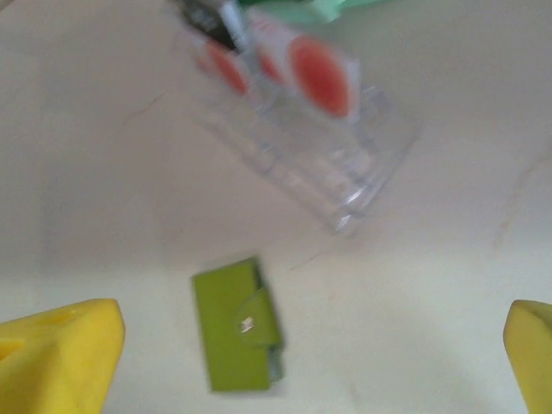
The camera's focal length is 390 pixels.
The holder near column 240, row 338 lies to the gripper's left.
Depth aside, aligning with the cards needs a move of 0.2 cm left and 2.3 cm up.
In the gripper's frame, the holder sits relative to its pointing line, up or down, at 19.7 cm down.
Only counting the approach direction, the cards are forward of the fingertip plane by 16.5 cm.
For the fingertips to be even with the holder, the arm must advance 16.5 cm.
